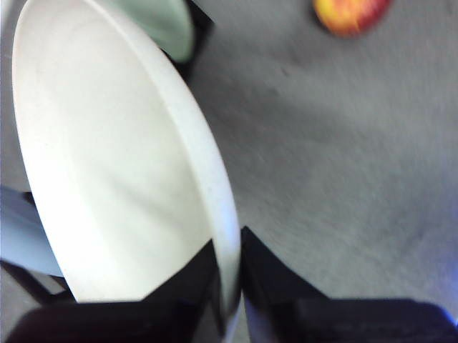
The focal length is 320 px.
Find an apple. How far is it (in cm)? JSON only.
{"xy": [347, 18], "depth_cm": 30.4}
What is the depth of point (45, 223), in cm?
23.4
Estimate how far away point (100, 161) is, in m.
0.198
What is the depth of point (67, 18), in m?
0.159
